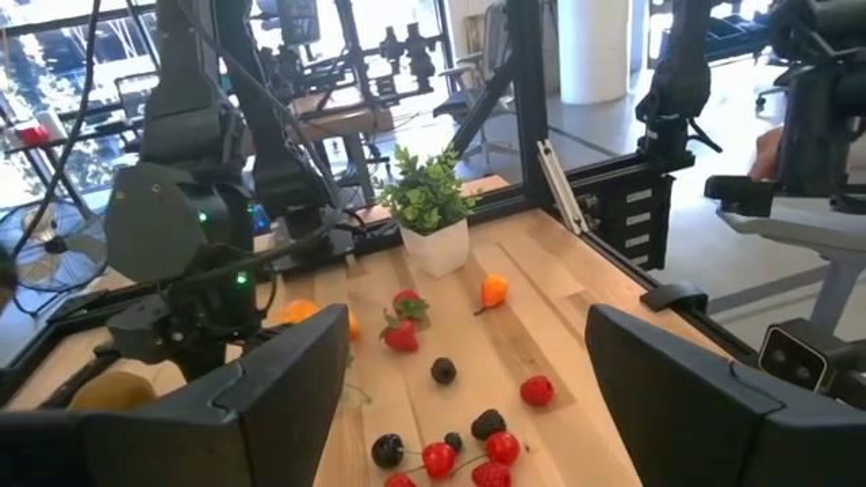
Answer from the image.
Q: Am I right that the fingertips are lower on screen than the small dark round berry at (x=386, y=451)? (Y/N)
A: N.
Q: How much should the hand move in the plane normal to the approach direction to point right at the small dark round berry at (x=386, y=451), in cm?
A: Move 4.8 cm left and 20.1 cm down.
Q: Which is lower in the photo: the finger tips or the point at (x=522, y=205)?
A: The finger tips are lower in the photo.
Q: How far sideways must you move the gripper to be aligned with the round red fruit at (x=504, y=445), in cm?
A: 3.8 cm right, roughly.
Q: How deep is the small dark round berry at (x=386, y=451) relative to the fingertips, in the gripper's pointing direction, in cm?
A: About 16.0 cm, forward only.
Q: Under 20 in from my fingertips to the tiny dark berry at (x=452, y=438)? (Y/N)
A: Y
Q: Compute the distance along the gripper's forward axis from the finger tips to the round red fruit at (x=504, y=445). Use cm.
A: Looks like 15.0 cm.
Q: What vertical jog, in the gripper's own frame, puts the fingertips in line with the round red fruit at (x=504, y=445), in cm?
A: Shift 18.5 cm down.
